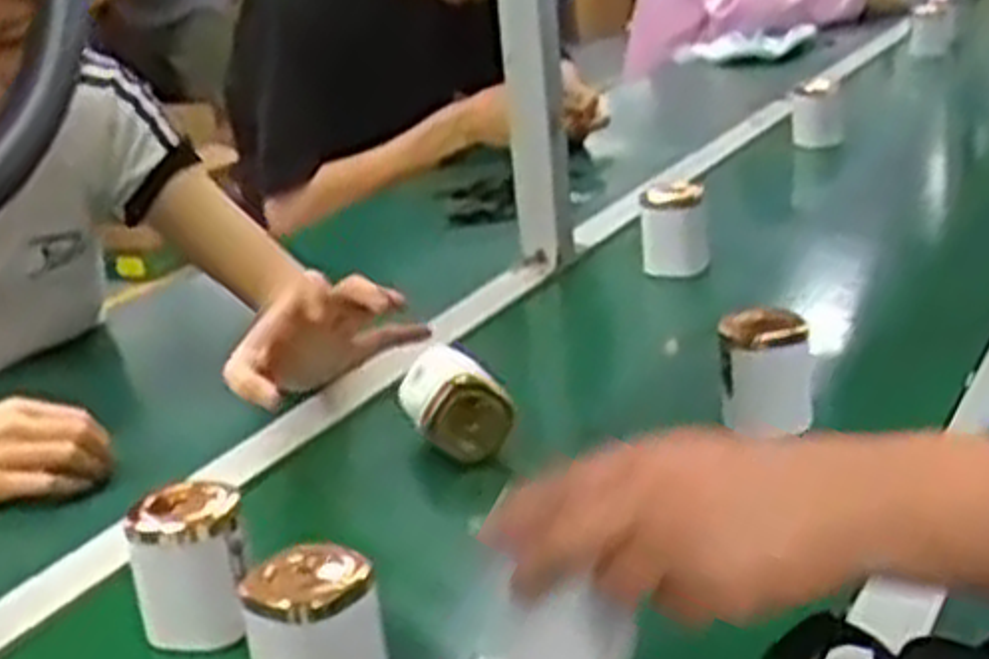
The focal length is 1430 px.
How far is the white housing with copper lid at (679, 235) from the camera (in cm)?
127.8
